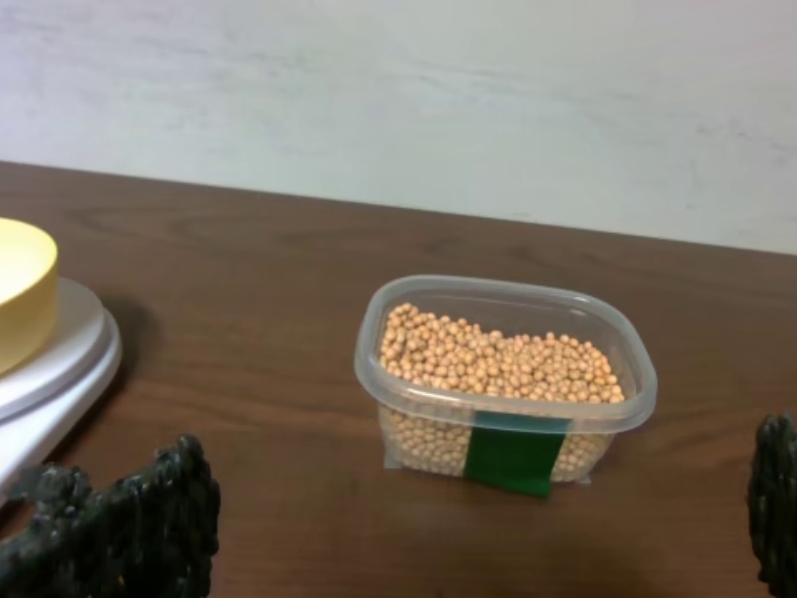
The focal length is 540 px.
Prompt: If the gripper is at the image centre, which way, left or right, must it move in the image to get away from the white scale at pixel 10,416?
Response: right

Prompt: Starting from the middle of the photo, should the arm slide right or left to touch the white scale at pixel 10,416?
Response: left

